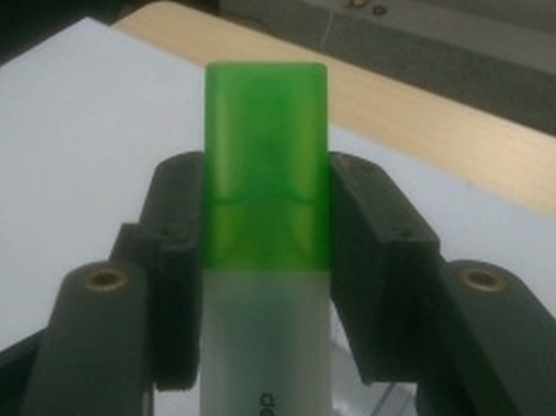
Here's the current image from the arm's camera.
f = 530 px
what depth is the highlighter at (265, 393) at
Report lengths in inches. 3.1
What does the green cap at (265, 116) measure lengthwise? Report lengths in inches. 1.3
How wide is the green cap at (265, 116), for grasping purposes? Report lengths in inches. 0.8
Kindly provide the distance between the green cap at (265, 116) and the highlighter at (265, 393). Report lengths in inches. 1.7
